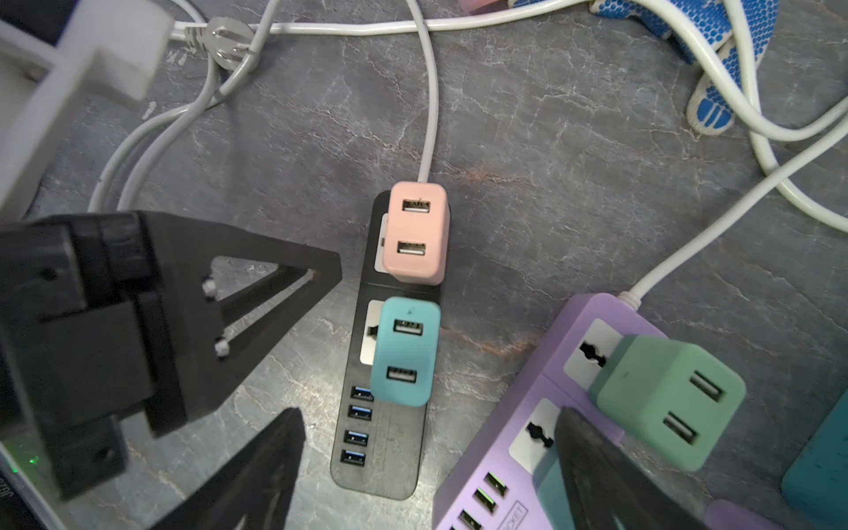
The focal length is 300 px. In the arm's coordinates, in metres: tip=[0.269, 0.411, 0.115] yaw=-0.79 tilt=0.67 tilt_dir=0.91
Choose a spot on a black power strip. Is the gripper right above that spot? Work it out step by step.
Black power strip: pixel (375, 459)
Going straight down, the gripper lands at: (432, 401)
Offset right in the picture ≈ -0.035 m
Offset up in the picture ≈ -0.040 m
Picture right, in the arm's axes = (cos(yaw), sin(yaw)) = (cos(-0.79), sin(-0.79)) = (0.704, -0.710)
Picture up, in the arm's axes = (-sin(yaw), cos(yaw)) = (0.710, 0.704)
Move = offset right × picture right + offset up × picture up = -0.035 × (0.704, -0.710) + (-0.040) × (0.710, 0.704) = (-0.053, -0.003) m
Target = tip + move = (0.269, 0.411) + (-0.053, -0.003) = (0.216, 0.408) m
Length of the move = √((-0.053)² + (-0.003)²) = 0.053 m
Lined up (within 0.02 m)? 0.053 ≥ 0.02, so no
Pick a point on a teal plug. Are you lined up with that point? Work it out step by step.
Teal plug: pixel (410, 319)
Going straight down, the gripper lands at: (432, 401)
Offset right in the picture ≈ -0.009 m
Offset up in the picture ≈ 0.030 m
Picture right, in the arm's axes = (cos(yaw), sin(yaw)) = (cos(-0.79), sin(-0.79)) = (0.704, -0.710)
Picture up, in the arm's axes = (-sin(yaw), cos(yaw)) = (0.710, 0.704)
Move = offset right × picture right + offset up × picture up = -0.009 × (0.704, -0.710) + 0.030 × (0.710, 0.704) = (0.015, 0.028) m
Target = tip + move = (0.269, 0.411) + (0.015, 0.028) = (0.284, 0.439) m
Length of the move = √(0.015² + 0.028²) = 0.032 m
Lined up (within 0.02 m)? 0.032 ≥ 0.02, so no
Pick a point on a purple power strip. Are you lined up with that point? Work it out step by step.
Purple power strip: pixel (501, 453)
Going straight down, the gripper lands at: (432, 401)
Offset right in the picture ≈ 0.033 m
Offset up in the picture ≈ -0.035 m
Picture right, in the arm's axes = (cos(yaw), sin(yaw)) = (cos(-0.79), sin(-0.79)) = (0.704, -0.710)
Picture up, in the arm's axes = (-sin(yaw), cos(yaw)) = (0.710, 0.704)
Move = offset right × picture right + offset up × picture up = 0.033 × (0.704, -0.710) + (-0.035) × (0.710, 0.704) = (-0.002, -0.048) m
Target = tip + move = (0.269, 0.411) + (-0.002, -0.048) = (0.267, 0.363) m
Length of the move = √((-0.002)² + (-0.048)²) = 0.048 m
Lined up (within 0.02 m)? 0.048 ≥ 0.02, so no
